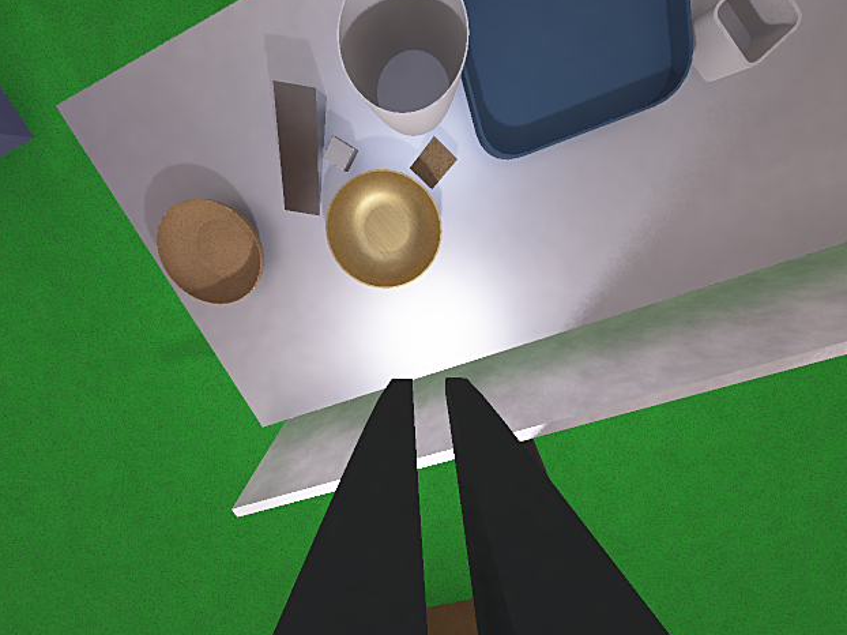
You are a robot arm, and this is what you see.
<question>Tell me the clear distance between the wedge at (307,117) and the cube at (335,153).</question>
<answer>0.9 centimeters.</answer>
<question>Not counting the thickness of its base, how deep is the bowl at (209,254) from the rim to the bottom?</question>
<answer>4.7 centimeters.</answer>
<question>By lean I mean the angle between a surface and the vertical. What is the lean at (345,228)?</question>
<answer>51°.</answer>
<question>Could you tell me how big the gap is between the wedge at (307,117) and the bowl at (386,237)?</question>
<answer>4.2 centimeters.</answer>
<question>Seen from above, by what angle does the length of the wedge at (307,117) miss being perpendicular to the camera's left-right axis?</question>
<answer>7°.</answer>
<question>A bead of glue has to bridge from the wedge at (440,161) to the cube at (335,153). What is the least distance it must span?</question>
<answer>8.5 centimeters.</answer>
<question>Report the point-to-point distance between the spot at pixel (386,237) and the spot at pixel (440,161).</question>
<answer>14.9 centimeters.</answer>
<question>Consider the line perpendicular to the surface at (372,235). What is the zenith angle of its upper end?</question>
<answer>0°.</answer>
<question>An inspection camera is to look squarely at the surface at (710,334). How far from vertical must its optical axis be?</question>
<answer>90°.</answer>
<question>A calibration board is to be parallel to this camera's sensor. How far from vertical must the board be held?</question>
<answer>69°.</answer>
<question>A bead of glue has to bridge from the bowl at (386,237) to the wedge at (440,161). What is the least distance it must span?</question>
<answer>2.9 centimeters.</answer>
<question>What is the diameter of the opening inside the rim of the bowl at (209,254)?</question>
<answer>17.1 centimeters.</answer>
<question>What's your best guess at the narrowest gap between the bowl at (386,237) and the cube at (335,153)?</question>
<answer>1.9 centimeters.</answer>
